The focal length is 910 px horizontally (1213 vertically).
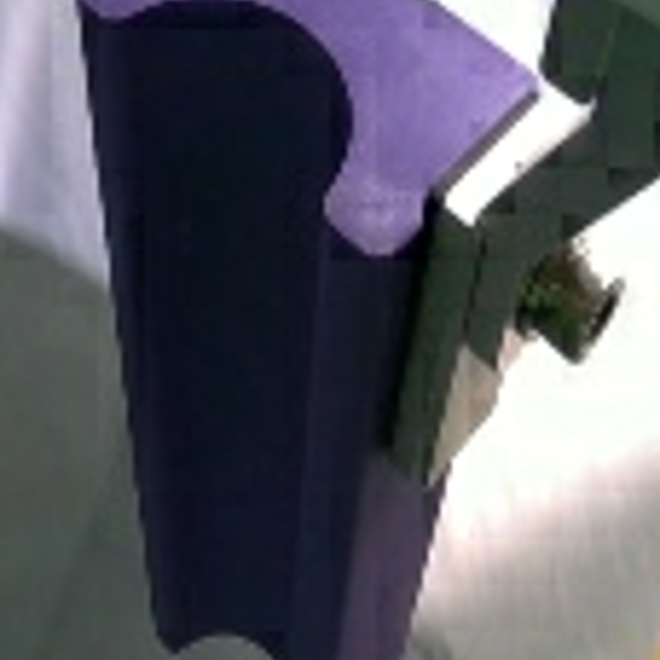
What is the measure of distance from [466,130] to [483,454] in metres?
0.426

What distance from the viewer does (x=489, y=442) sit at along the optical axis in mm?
534

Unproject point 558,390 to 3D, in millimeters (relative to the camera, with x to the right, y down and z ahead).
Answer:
(127, 27, 529)

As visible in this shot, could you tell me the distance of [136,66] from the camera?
12.9 cm

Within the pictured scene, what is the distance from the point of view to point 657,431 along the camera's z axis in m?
0.512

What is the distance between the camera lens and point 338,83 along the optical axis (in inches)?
4.92

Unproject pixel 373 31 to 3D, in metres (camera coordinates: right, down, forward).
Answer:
(0.005, -0.030, 0.128)

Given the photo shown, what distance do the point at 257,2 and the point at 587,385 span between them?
429mm

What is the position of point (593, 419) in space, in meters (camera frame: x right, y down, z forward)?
(0.144, 0.038, 0.520)

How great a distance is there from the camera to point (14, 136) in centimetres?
73.8

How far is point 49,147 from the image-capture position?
0.722 m

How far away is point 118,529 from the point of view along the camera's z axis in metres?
0.459

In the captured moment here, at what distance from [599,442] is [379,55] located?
423 mm

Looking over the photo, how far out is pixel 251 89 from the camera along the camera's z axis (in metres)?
0.137

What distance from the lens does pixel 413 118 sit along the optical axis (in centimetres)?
12.0
